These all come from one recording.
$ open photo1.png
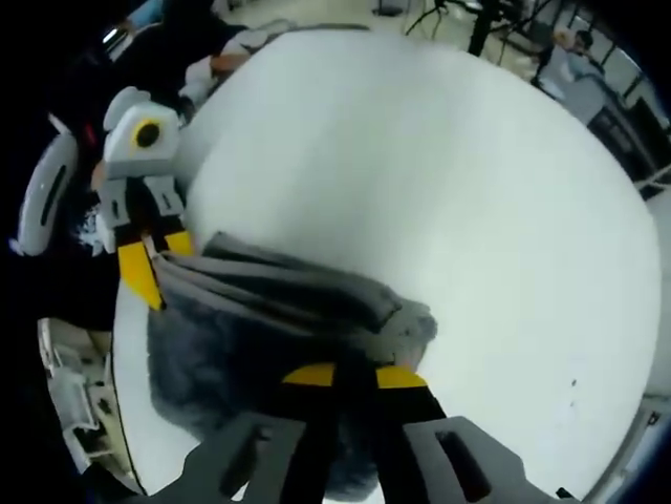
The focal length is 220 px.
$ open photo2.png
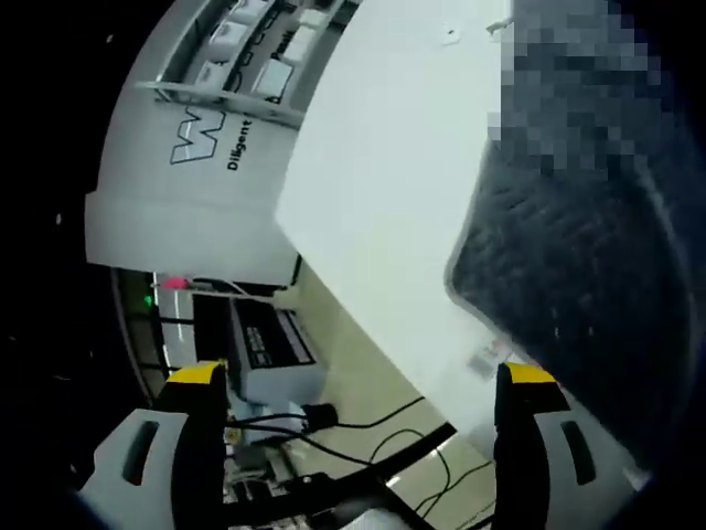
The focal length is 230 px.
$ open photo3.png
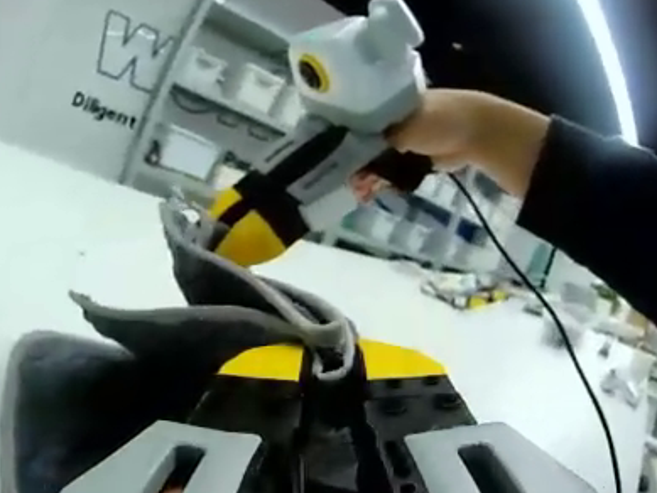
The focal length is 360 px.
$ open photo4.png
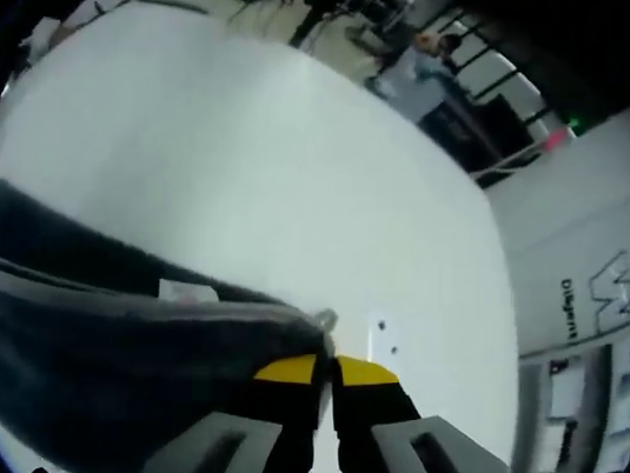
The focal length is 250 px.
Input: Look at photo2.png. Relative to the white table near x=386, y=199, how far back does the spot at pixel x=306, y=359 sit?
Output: by 1509 millimeters
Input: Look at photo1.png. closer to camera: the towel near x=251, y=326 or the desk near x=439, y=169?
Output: The towel is closer.
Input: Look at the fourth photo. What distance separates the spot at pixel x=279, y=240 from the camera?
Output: About 228 millimeters from the camera.
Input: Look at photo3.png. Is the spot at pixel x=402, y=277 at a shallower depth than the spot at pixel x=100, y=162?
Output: yes
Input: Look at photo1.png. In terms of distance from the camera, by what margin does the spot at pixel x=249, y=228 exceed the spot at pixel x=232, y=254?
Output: Just about 26 millimeters.
